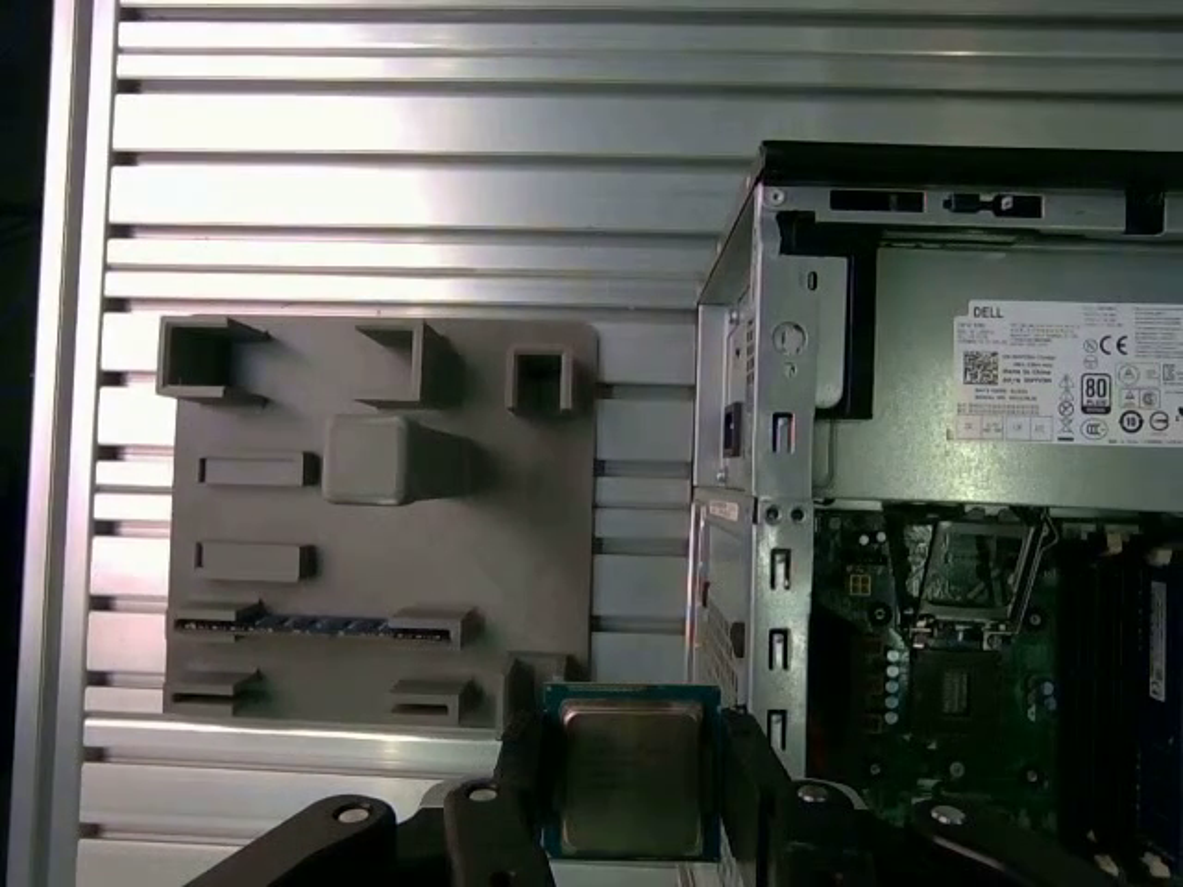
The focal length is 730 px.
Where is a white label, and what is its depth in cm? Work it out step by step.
Position in the image: (1085, 374)
Edges: (1066, 442), (1069, 303)
Apparent size = √((1069 - 1066)² + (442 - 303)²) = 139 px
True size ≈ 4.1 cm
Depth = focal length × true size / apparent size = 730 × 4.1 / 139 = 21.5 cm
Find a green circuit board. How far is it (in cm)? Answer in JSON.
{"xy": [926, 716], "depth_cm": 34.9}
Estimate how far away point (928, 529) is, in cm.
35.2
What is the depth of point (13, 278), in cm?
126.1
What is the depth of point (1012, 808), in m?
0.349
